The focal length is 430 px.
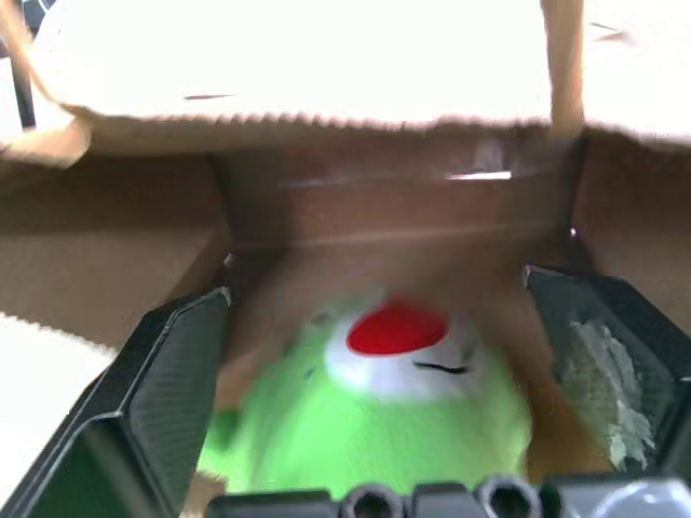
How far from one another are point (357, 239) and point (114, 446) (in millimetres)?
134

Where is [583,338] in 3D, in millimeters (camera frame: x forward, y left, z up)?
(79, -46, -15)

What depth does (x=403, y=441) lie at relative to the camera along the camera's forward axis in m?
0.104

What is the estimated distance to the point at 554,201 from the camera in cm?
16.7

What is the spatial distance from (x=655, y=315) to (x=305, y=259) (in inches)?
5.18

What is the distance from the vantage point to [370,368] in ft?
0.409

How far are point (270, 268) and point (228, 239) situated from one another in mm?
22

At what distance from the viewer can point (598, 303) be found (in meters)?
0.074

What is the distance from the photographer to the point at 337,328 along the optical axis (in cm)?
14.1

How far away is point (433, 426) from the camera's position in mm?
108

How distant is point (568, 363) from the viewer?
0.280ft

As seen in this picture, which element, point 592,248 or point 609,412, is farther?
point 592,248

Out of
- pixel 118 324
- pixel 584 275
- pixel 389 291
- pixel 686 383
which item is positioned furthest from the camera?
pixel 389 291

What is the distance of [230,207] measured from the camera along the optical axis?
0.605ft

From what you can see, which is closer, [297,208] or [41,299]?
[41,299]

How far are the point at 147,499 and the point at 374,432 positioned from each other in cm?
5.7

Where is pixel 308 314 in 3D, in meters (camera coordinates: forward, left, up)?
(0.156, 0.012, -0.020)

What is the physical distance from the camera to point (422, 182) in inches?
6.78

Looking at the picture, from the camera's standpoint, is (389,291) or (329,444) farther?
(389,291)

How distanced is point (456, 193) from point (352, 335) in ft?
0.249

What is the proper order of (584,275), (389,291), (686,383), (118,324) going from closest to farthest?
(686,383) < (584,275) < (118,324) < (389,291)

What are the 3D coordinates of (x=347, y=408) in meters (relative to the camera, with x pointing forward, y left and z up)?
(0.114, -0.002, -0.040)

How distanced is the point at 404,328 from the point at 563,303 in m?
0.054
